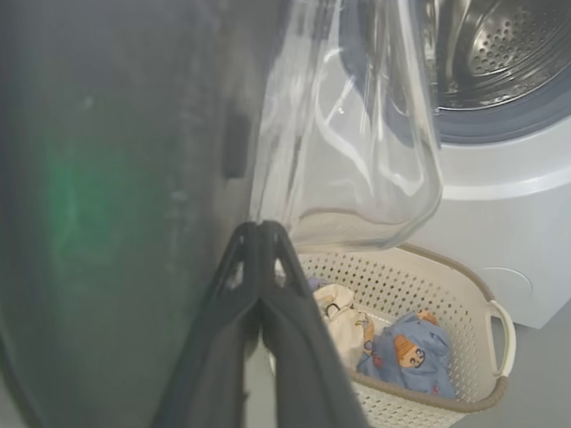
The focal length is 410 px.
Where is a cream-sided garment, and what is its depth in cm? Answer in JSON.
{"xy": [350, 326], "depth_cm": 53.4}
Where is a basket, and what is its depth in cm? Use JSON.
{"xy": [401, 280], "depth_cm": 62.7}
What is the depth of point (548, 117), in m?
0.483
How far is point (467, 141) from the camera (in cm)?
53.0
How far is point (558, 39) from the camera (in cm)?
45.6
